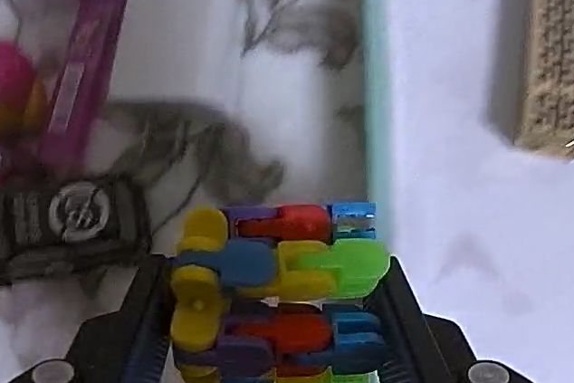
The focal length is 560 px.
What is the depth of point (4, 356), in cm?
18.6
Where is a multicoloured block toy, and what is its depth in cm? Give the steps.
Position in the image: (296, 254)
Endpoints: (175, 296), (366, 296)
Size in the image = 366 - 175 = 191 px
True size ≈ 3.5 cm
Depth = focal length * true size / size in the image = 560 * 3.5 / 191 = 10.3 cm
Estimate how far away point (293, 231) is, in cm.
10.8
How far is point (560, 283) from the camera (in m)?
0.15
